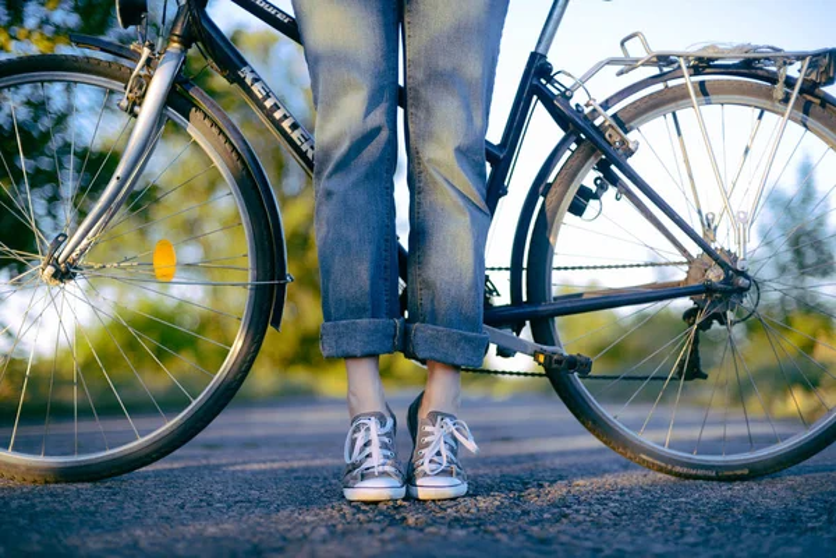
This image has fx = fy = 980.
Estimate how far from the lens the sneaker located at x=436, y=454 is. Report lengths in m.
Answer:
1.58 m
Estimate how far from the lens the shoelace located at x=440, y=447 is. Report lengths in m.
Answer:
1.56 m
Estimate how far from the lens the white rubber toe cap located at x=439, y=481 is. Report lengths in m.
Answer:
1.54 m
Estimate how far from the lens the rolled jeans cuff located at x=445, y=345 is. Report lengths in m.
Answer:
1.60 m
